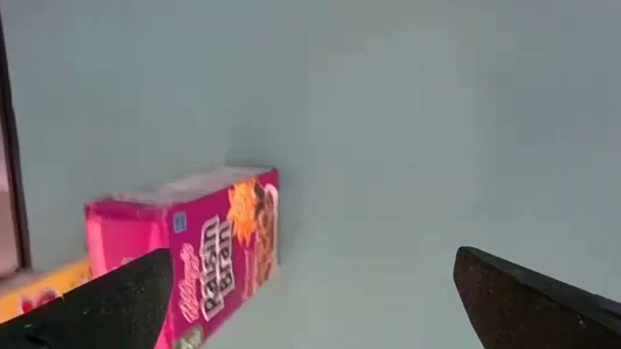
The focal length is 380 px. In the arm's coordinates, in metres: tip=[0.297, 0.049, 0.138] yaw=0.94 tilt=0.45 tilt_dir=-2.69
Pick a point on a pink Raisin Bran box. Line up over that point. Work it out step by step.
Pink Raisin Bran box: pixel (204, 217)
Where the gripper would land: (392, 206)
Offset right in the picture ≈ -0.068 m
Offset up in the picture ≈ 0.005 m (as if seen from straight overhead; perspective puts the point's pixel below the landing spot)
Picture right, in the arm's axes = (cos(yaw), sin(yaw)) = (cos(0.94), sin(0.94)) = (0.590, 0.808)
Picture up, in the arm's axes = (-sin(yaw), cos(yaw)) = (-0.808, 0.590)
Move = offset right · picture right + offset up · picture up = -0.068 · (0.590, 0.808) + 0.005 · (-0.808, 0.590) = (-0.044, -0.052) m
Goal = tip + move = (0.297, 0.049) + (-0.044, -0.052) = (0.253, -0.003) m
Length of the move = √((-0.044)² + (-0.052)²) = 0.068 m
Lined up before moving (within 0.02 m)? 0.068 ≥ 0.02, so no
